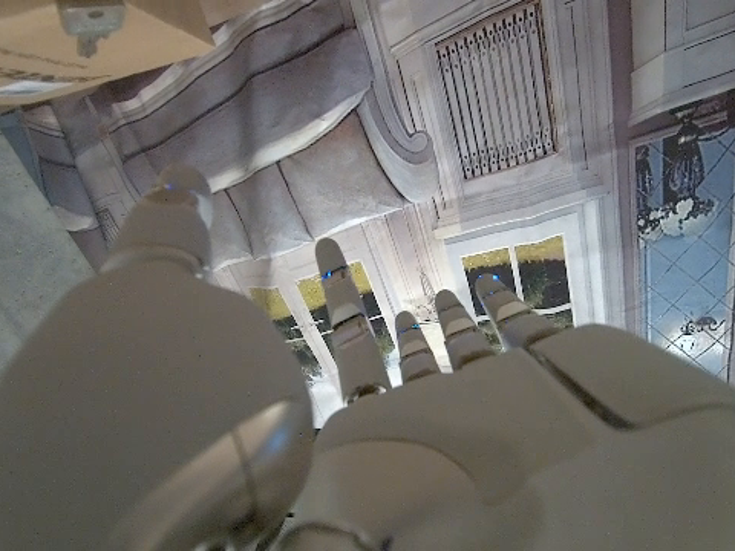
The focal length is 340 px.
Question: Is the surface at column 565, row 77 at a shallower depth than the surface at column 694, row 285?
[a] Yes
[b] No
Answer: a

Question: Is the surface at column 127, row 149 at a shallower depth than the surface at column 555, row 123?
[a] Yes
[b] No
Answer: b

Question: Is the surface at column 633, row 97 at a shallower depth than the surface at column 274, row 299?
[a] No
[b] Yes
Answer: b

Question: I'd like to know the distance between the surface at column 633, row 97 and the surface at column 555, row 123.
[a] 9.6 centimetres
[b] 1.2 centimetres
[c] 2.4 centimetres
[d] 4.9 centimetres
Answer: a

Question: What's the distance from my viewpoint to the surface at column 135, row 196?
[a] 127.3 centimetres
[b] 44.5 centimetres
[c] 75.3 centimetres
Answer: c

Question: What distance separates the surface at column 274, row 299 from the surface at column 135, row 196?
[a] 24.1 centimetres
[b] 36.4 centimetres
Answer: b

